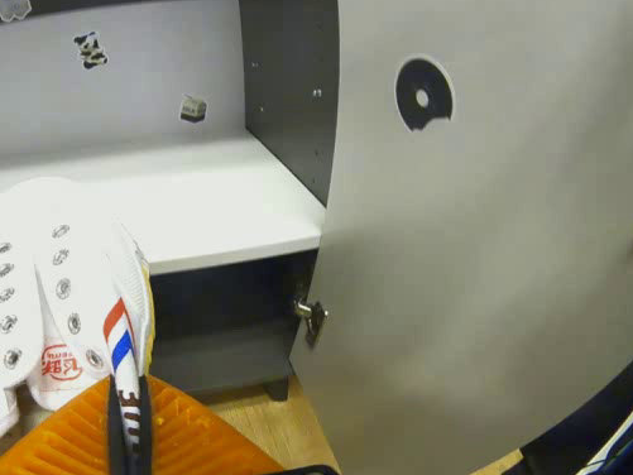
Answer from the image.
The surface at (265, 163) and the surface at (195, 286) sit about 0.228 m from each other.
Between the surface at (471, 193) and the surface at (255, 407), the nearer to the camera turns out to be the surface at (471, 193).
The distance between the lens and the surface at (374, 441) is 0.331 m.
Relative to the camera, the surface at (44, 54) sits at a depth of 0.377 m.
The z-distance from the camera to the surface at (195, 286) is 0.561 m.
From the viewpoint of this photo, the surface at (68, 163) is 0.428 m away.
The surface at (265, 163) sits 0.479 m from the camera.
